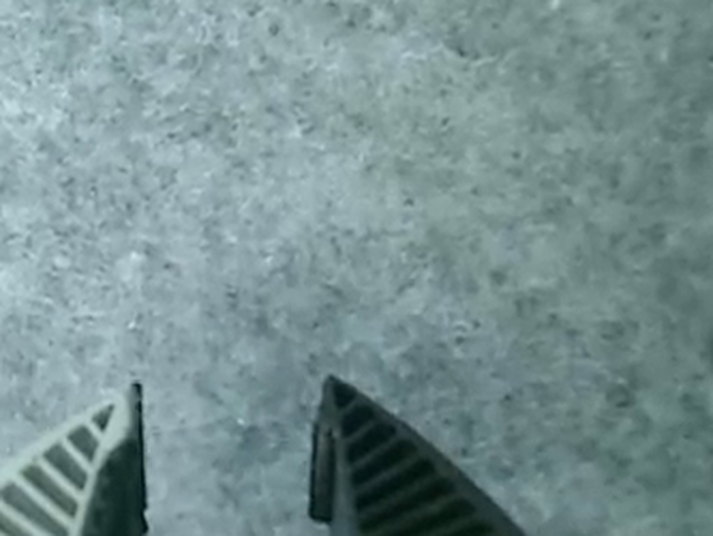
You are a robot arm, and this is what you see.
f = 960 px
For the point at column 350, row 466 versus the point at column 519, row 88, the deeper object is the point at column 519, row 88.
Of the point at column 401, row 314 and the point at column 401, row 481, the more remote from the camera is the point at column 401, row 314.
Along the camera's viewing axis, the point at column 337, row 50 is 0.147 m out.
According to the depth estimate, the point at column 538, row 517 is 0.150 m from the camera.
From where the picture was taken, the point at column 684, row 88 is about 0.151 m away.
